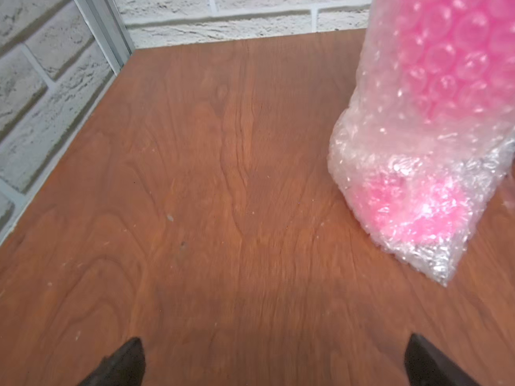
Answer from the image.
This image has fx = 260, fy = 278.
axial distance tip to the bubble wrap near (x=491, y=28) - 3 cm
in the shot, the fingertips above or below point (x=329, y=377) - above
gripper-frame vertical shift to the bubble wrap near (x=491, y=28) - 9 cm up
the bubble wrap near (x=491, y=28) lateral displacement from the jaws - 6 cm right
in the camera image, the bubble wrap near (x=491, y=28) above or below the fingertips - above
